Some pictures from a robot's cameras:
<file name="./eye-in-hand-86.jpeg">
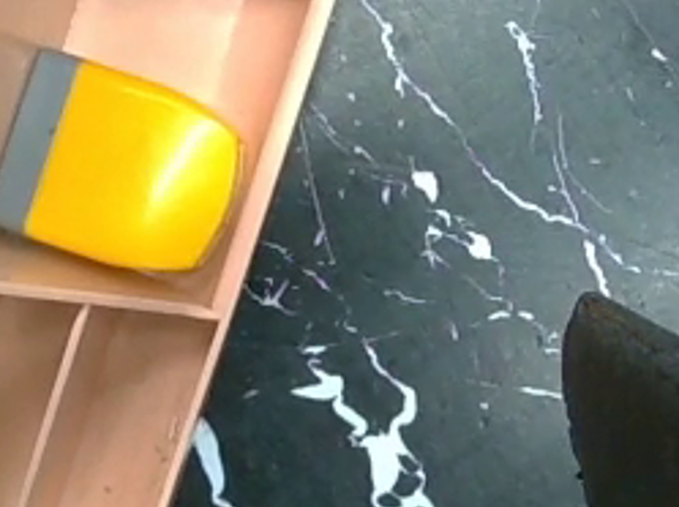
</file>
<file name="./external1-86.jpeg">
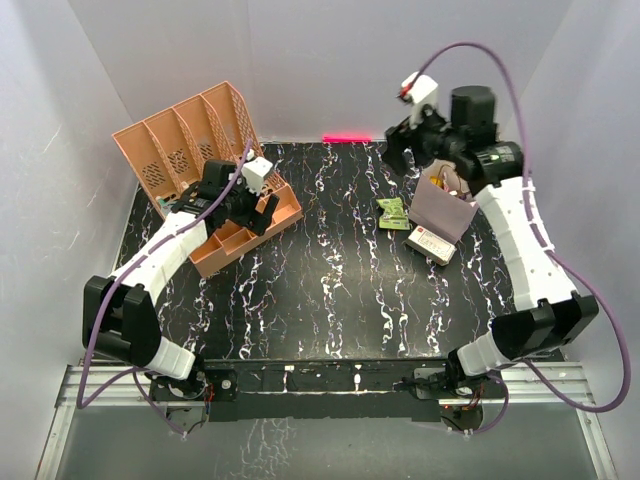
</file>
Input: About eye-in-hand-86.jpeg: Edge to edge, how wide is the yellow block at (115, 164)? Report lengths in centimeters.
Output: 5cm
